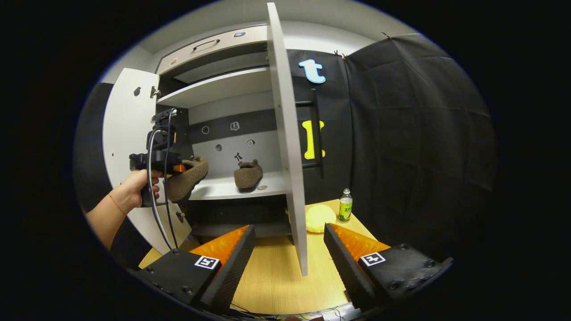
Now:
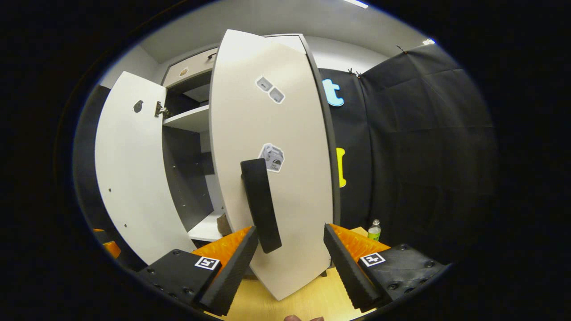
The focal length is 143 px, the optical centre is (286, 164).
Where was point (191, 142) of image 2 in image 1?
[181, 116]
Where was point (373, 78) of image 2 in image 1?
[357, 59]
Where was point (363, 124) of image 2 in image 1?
[345, 100]
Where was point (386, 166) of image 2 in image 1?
[366, 141]
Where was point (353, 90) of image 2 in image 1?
[337, 69]
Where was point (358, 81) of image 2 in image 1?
[343, 62]
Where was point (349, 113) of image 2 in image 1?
[330, 90]
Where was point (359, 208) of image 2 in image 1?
[340, 180]
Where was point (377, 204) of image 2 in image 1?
[357, 178]
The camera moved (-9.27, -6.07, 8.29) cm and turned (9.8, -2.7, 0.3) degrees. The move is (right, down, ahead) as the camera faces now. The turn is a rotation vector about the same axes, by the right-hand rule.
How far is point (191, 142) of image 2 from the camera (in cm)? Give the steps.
Same point in image 1: (181, 116)
Lens distortion: too large to triangulate
Estimated depth ≈ 50.9 cm
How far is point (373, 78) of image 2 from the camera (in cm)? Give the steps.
Same point in image 1: (357, 59)
Lens distortion: too large to triangulate
Estimated depth ≈ 85.3 cm
